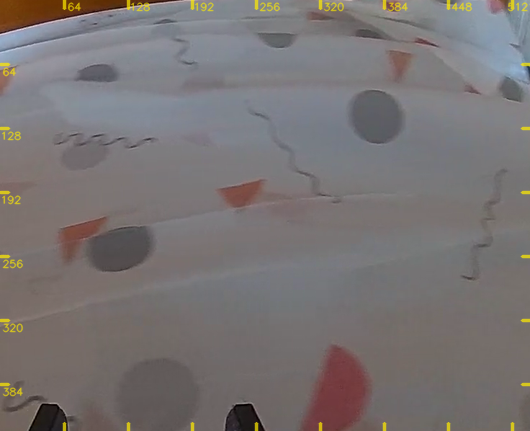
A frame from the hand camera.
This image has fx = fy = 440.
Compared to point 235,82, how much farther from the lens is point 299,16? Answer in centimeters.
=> 9.6
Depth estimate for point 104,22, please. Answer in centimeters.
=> 37.1
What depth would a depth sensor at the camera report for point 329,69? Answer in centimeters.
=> 31.2
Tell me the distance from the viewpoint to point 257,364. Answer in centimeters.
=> 15.9
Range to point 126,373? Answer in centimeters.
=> 15.1
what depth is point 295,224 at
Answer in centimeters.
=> 21.3
